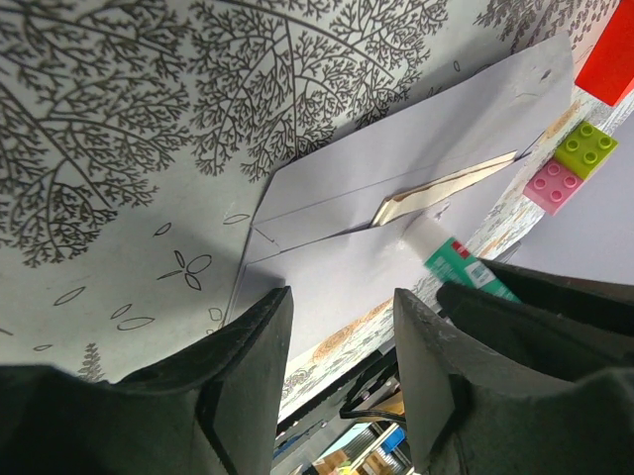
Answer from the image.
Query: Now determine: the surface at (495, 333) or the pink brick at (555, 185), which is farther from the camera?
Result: The pink brick at (555, 185).
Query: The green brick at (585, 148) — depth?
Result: 31.8 cm.
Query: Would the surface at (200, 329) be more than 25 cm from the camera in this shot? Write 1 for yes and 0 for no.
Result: 0
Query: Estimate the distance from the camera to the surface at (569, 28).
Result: 16.4 cm.
